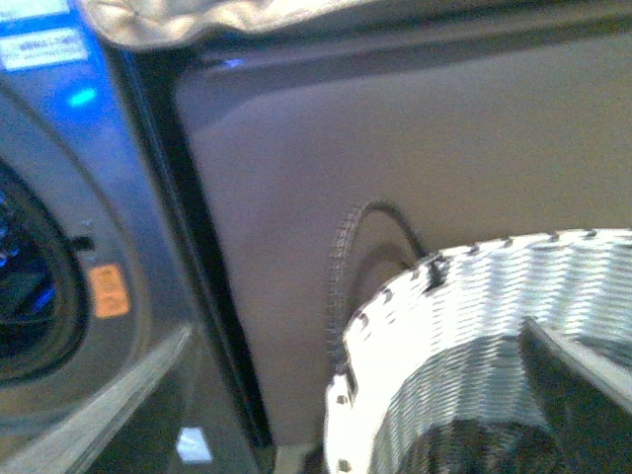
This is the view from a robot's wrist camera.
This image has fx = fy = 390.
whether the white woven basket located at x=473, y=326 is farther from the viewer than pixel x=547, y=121 yep
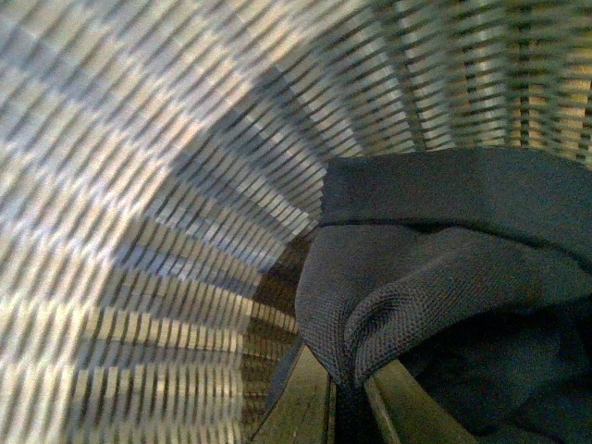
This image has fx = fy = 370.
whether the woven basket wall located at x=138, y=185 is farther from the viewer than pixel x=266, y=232 nope
